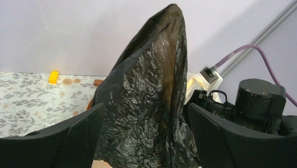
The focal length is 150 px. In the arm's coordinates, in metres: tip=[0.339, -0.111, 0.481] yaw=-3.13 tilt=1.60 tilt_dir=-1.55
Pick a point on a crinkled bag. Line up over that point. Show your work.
Crinkled bag: at (147, 98)
Where the gripper would land: (119, 149)
Error right in the picture ≈ 0.022 m
Error up in the picture ≈ 0.057 m
Picture right, in the arm's axes = (cos(yaw), sin(yaw)) = (cos(-3.13), sin(-3.13)) = (-1.000, -0.012)
Picture up, in the arm's axes = (-sin(yaw), cos(yaw)) = (0.012, -1.000)
Move = error right × picture right + error up × picture up = 0.022 × (-1.000, -0.012) + 0.057 × (0.012, -1.000) = (-0.021, -0.057) m
Goal = tip + move = (0.339, -0.111) + (-0.021, -0.057) = (0.318, -0.168) m
Length of the move = √((-0.021)² + (-0.057)²) = 0.061 m
Already lined up (within 0.02 m)? 0.061 ≥ 0.02, so no
